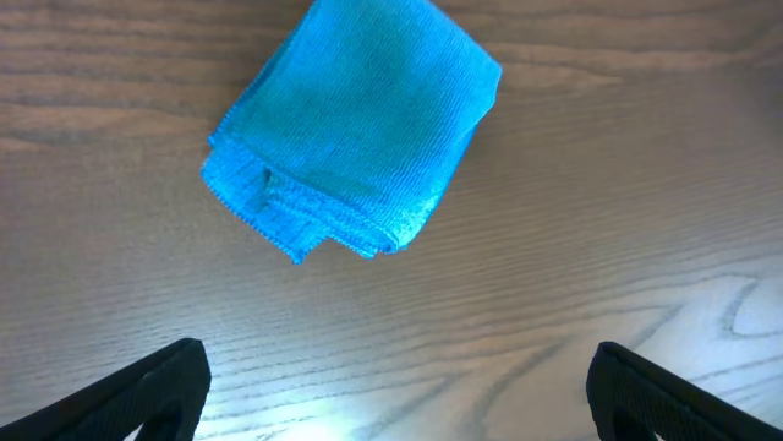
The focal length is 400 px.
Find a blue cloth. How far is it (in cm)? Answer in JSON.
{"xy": [340, 136], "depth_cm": 19.4}
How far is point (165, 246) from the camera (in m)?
0.218
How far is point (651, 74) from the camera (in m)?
0.305
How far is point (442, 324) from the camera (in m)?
0.260
